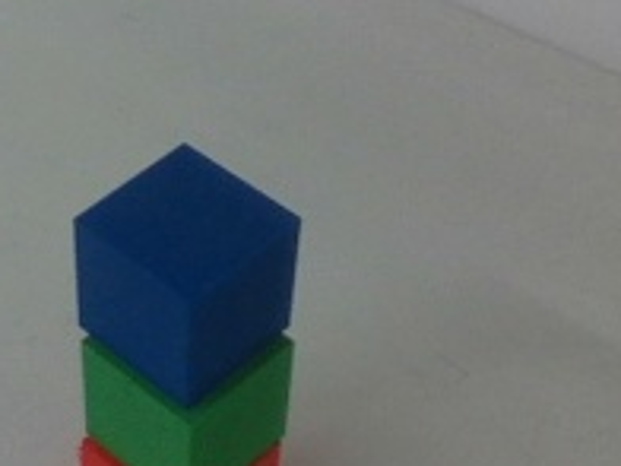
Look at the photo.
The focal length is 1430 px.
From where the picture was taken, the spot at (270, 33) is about 730 millimeters away.
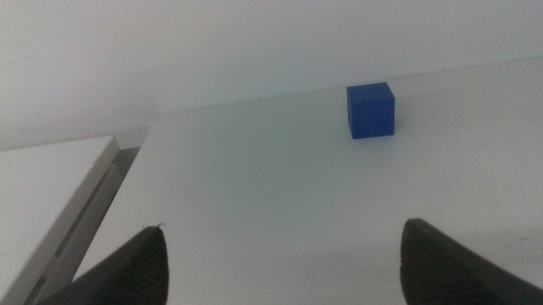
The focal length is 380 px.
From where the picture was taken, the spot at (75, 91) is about 619 millimeters away.
